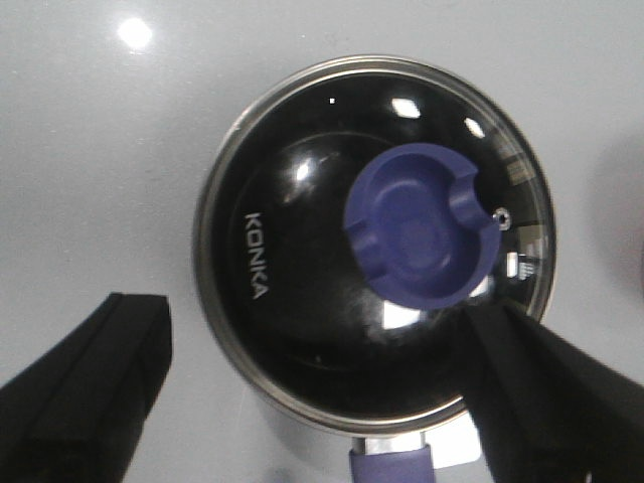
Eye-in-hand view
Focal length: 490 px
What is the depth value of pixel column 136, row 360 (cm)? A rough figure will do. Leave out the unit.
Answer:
9
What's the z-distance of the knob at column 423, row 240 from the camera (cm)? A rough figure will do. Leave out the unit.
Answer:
19
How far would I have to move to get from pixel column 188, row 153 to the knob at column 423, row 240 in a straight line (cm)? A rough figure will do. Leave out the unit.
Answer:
18
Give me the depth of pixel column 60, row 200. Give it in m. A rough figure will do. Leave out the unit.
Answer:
0.29
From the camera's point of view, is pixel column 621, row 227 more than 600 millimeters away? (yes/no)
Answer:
No.
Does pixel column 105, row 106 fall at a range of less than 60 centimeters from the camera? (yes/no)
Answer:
Yes.
